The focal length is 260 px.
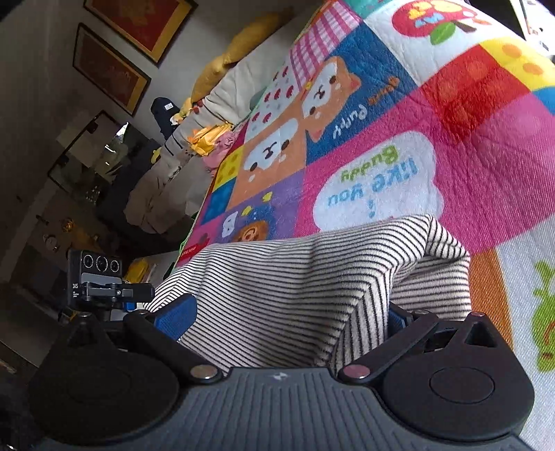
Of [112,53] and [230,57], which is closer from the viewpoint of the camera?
[230,57]

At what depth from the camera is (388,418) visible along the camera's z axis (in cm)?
4.0

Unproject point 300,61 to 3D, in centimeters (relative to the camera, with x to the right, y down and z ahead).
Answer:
(4.2, -35.7, 43.8)

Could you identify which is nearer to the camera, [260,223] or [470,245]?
[470,245]

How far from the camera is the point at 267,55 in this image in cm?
103.2

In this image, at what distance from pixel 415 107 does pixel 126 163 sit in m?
3.039

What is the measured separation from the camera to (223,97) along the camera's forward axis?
137.3 cm

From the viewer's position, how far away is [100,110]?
84.77 inches

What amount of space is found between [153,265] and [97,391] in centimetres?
118.0

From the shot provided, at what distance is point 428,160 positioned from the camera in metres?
0.195

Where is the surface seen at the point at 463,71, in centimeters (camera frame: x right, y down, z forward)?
(17.9, -16.0, 16.3)

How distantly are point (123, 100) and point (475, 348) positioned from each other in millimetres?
2850

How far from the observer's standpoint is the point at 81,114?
2.199 metres

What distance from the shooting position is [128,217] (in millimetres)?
2100

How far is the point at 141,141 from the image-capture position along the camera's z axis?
2.388 meters

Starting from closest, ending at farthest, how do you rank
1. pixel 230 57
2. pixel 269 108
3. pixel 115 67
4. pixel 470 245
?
pixel 470 245 → pixel 269 108 → pixel 230 57 → pixel 115 67

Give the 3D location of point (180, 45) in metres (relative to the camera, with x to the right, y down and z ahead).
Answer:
(-0.680, -1.311, 1.316)

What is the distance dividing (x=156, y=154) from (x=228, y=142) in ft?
5.682

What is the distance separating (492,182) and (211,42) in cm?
173.0

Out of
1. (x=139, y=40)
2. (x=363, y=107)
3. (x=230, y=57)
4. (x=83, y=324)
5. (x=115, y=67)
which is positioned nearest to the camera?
(x=83, y=324)

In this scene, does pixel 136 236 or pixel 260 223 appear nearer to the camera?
pixel 260 223

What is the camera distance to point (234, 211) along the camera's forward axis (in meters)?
0.439

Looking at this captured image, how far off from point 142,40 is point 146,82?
0.428 m
